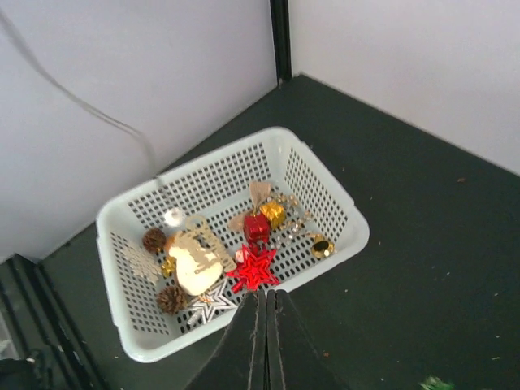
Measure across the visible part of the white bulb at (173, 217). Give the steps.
True size: about 3.7 cm
Edge pixels: (167, 224), (182, 209)
Size in the image = sqrt((182 - 167)^2 + (224 - 209)^2) = 21 px
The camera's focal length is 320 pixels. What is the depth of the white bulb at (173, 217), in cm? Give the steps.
Distance from the camera = focal length * true size / size in the image = 320 * 3.7 / 21 = 56.4 cm
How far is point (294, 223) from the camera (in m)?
0.546
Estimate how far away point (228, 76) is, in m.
0.730
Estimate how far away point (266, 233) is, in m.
0.521
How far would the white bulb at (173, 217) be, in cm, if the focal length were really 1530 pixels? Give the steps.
Distance from the camera = focal length * true size / size in the image = 1530 * 3.7 / 21 = 269.6 cm
